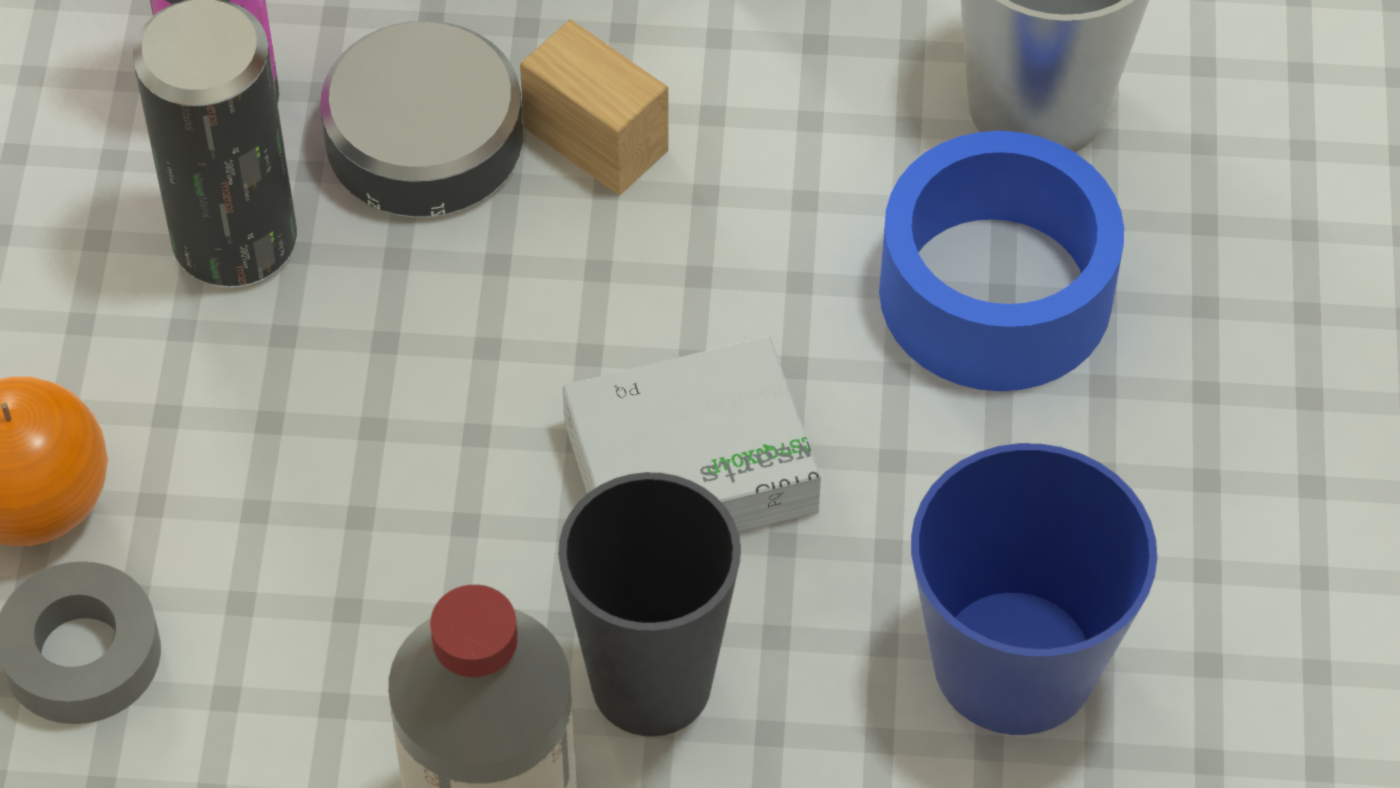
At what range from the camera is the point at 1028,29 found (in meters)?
1.442

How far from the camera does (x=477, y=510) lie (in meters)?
1.436

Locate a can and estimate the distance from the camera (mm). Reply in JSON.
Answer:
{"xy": [422, 118], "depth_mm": 1499}

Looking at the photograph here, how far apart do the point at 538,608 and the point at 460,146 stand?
20.8 centimetres

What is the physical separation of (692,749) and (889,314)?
21.3cm

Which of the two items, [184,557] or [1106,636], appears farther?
[184,557]

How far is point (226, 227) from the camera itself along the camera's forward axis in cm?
145.3

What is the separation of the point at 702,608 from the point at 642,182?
11.31 inches

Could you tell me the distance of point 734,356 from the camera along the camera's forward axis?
4.730 feet

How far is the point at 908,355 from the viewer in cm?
147.7

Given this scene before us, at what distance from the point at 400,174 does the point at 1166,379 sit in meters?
0.330

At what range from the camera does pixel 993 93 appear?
1.499 metres

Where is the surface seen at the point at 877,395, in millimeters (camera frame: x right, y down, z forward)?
(73, 1, 1466)

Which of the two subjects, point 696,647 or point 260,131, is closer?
point 696,647

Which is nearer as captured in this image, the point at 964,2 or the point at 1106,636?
the point at 1106,636

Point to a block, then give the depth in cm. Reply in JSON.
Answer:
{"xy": [595, 106], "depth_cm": 148.8}

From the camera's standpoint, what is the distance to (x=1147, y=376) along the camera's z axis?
147.2 cm

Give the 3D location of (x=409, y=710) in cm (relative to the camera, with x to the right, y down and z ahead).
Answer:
(-10.3, 11.2, 126.2)

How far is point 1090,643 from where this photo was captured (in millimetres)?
1302
